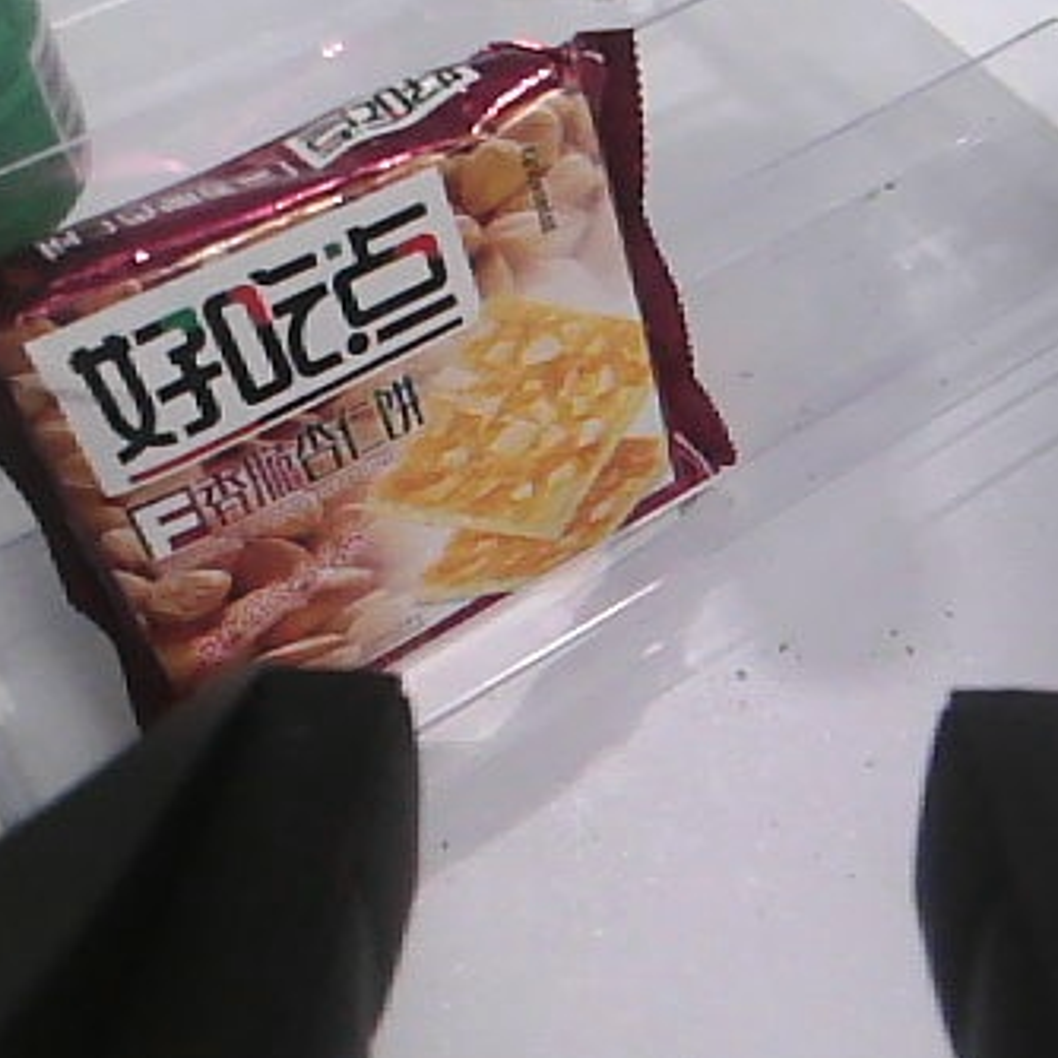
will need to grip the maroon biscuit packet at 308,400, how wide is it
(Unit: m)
0.136

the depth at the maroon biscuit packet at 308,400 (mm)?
299

